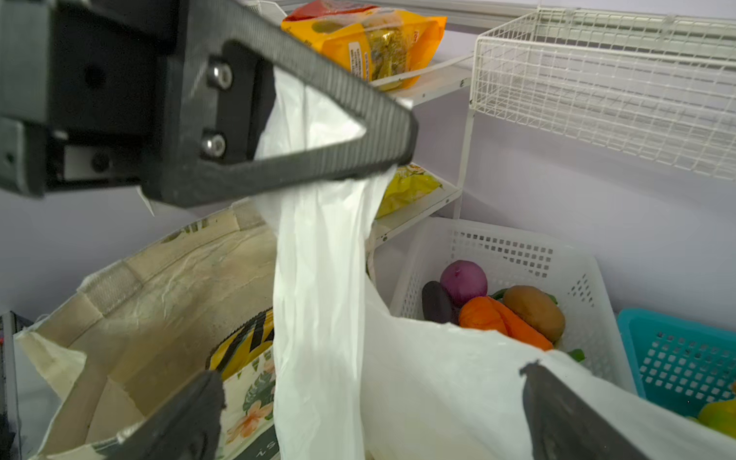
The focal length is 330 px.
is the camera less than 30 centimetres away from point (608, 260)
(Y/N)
N.

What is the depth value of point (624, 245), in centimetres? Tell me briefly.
The depth of point (624, 245) is 50.6 centimetres.

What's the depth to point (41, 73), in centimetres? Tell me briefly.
In camera coordinates, point (41, 73) has a depth of 7.6 centimetres.

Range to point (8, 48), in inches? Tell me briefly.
The estimated depth of point (8, 48) from the camera is 3.0 inches.

